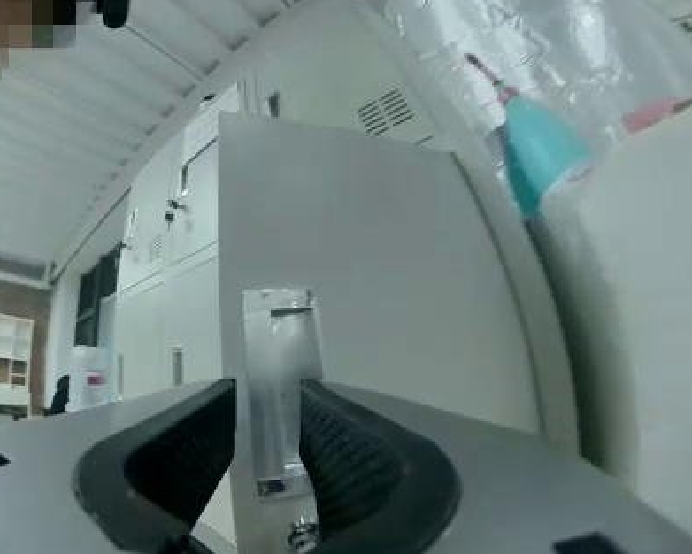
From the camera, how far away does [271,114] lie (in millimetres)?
435

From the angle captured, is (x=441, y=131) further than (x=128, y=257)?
No

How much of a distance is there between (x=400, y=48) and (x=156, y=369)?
2.424 feet

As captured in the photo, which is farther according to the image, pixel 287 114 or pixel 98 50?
pixel 98 50

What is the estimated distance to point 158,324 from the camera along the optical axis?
1.549 feet

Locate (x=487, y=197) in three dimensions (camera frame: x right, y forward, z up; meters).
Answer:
(0.150, 0.271, 0.078)

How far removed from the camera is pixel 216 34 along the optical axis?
104.6 cm

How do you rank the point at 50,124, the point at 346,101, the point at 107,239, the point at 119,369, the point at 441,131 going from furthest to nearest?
the point at 107,239 → the point at 50,124 → the point at 119,369 → the point at 346,101 → the point at 441,131

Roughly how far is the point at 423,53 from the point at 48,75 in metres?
2.110

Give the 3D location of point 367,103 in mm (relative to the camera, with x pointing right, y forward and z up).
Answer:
(43, 353, 249)

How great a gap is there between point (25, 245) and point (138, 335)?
414.2cm

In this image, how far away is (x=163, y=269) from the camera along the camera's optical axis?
1.641 ft

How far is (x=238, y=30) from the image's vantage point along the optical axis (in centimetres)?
107.7

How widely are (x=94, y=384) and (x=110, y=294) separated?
1613 mm

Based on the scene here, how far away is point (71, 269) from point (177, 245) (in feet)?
13.435

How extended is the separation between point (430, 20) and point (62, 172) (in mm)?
2859

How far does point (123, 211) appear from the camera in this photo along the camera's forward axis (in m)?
1.843

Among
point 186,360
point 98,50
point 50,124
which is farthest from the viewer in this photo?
point 50,124

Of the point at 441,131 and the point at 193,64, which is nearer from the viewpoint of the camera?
the point at 441,131

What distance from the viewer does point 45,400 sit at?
221.8 cm

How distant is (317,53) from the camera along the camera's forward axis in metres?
0.416

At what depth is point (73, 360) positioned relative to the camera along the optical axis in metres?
1.173

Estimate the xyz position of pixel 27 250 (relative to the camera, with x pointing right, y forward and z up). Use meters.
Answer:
(-4.450, 2.076, 0.261)
